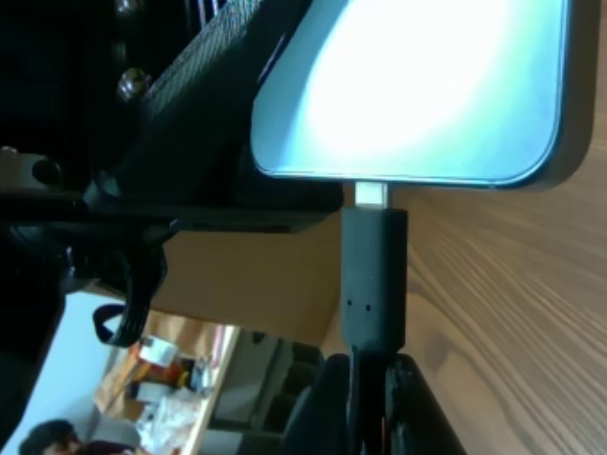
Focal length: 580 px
> Sideways distance, fingertips to the phone at (427,90)?
right: 8 mm
> How far ahead of your fingertips is the phone at (427,90), counting only the way the gripper faces?
9 mm
> Relative to the claw's center line in the wrist camera, how far up or down is the phone at (427,90)?
1. down: 47 mm 2. up: 47 mm
2.
